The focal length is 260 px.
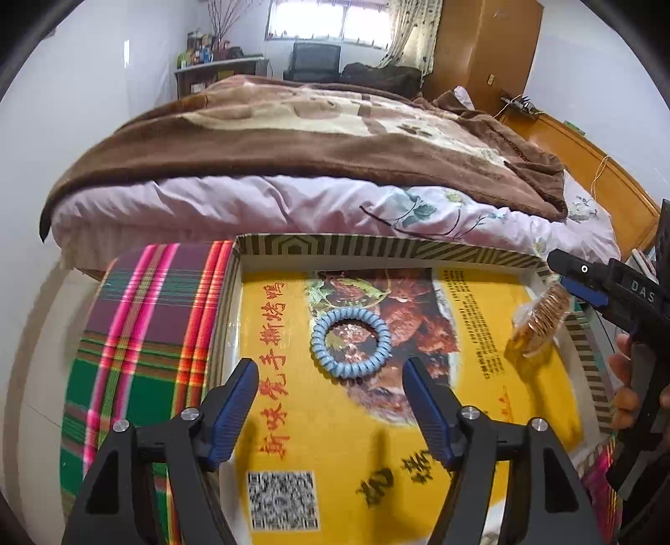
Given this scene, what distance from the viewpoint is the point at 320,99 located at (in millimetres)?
770

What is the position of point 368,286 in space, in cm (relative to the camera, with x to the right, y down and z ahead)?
(2.9, -0.6, 20.9)

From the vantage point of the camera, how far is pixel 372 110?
84.9 cm

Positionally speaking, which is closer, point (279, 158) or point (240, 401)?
point (240, 401)

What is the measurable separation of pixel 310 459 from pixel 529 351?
196 mm

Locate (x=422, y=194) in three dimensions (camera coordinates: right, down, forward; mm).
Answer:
(171, -186, 441)

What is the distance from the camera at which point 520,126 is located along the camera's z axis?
1.18 meters

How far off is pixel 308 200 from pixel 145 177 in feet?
1.02

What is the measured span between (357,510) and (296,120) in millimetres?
811

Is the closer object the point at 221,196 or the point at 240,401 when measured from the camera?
the point at 240,401

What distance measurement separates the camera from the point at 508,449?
53 millimetres

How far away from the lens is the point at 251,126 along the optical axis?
53.2cm

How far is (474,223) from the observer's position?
418 mm

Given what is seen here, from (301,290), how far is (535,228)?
630mm

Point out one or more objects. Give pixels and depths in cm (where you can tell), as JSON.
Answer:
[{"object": "brown blanket", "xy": [314, 138], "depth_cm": 52.7}, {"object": "light blue spiral bracelet", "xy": [350, 343]}, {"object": "shallow box", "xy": [376, 246], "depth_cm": 20.7}, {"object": "plaid cloth", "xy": [141, 335], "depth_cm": 15.7}, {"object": "clear wrapper", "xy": [540, 321]}]

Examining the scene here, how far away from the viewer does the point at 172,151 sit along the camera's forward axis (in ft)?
1.28

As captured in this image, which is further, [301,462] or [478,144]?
[478,144]

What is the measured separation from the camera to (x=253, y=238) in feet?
0.61
